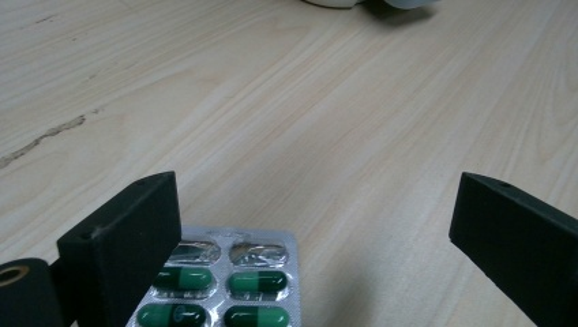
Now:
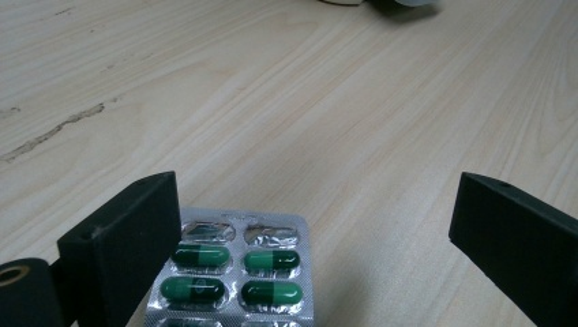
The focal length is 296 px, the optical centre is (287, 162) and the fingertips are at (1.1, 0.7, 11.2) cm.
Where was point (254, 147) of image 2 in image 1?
[241, 159]
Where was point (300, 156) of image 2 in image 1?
[290, 167]
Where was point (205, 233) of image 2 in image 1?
[187, 253]
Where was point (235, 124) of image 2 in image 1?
[222, 135]
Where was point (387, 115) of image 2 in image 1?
[381, 122]
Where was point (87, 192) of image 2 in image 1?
[65, 211]
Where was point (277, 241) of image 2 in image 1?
[264, 260]
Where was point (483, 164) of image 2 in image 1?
[481, 171]
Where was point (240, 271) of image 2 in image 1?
[224, 293]
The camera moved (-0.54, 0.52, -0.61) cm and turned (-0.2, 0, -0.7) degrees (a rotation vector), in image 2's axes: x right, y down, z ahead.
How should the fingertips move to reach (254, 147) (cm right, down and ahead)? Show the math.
Same point in image 1: (241, 159)
Lens distortion: small
With the camera's turn undone = (241, 159) rotated by (0.2, 0, 0.7) degrees = (241, 157)
Disparity in x = 241 - 254 = -13 px
Pixels from centre = 241 - 287 = -46 px
Depth = (focal length · move right - pixels from centre · move ahead) / disparity = (296 · (-0.54) - (-46) · (-0.61)) / (-13) = (-159.84 - 28.06) / (-13) = -187.9 / (-13) = 14.5 cm
Right of the camera = (x - centre x) · depth / focal length = (254 - 287) · 14.5 / 296 = -1.6 cm
Down from the camera = (y - centre y) · depth / focal length = (147 - 162) · 14.5 / 296 = -0.7 cm
From the fingertips = (right, down, depth) - fingertips = (-1.6, -0.7, 14.5) - (1.1, 0.7, 11.2) = (-2.7, -1.4, 3.3) cm
Between the fingers? no
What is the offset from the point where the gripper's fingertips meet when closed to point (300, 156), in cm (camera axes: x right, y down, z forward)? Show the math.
Same point in image 1: (290, 167)
Lens distortion: small
With the camera's turn undone = (290, 167) rotated by (0.2, 0, 0.7) degrees = (290, 166)
Disparity in x = 290 - 300 = -10 px
Pixels from centre = 290 - 287 = 3 px
Depth = (focal length · move right - pixels from centre · move ahead) / disparity = (296 · (-0.54) - 3 · (-0.61)) / (-10) = (-159.84 - (-1.83)) / (-10) = -158.01 / (-10) = 15.8 cm
Right of the camera = (x - centre x) · depth / focal length = (300 - 287) · 15.8 / 296 = 0.7 cm
Down from the camera = (y - centre y) · depth / focal length = (156 - 162) · 15.8 / 296 = -0.3 cm
From the fingertips = (right, down, depth) - fingertips = (0.7, -0.3, 15.8) - (1.1, 0.7, 11.2) = (-0.4, -1.0, 4.6) cm
Between the fingers? no
